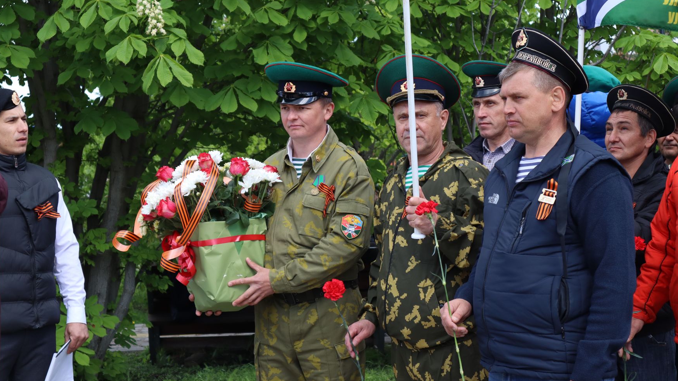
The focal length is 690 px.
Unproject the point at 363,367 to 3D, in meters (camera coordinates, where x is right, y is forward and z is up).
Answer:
(0.13, 3.69, -0.95)

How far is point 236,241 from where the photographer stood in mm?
3058

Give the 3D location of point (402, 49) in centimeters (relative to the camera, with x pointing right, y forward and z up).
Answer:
(49, 531, 108)

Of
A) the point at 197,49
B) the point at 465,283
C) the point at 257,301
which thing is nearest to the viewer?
the point at 465,283

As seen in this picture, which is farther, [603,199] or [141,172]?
[141,172]

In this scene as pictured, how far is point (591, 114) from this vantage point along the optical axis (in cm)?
408

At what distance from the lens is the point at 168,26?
4.29 metres

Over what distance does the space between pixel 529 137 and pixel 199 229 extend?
1.45 m

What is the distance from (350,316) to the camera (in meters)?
3.38

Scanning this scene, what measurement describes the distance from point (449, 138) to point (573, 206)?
424 centimetres

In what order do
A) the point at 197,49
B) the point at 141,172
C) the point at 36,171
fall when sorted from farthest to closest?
1. the point at 141,172
2. the point at 197,49
3. the point at 36,171

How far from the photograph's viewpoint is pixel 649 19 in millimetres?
3347

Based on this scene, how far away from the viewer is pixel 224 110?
4746mm

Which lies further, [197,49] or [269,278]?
[197,49]

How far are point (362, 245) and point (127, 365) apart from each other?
13.4 feet

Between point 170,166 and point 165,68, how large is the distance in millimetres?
2265

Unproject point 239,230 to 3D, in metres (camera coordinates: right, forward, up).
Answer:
(-0.44, 3.07, -0.18)

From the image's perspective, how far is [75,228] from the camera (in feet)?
19.5

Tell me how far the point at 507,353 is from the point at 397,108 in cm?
139

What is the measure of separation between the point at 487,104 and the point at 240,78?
6.23 ft

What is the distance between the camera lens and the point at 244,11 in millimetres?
4770

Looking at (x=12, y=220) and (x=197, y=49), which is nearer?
(x=12, y=220)

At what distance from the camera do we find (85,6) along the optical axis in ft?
13.8
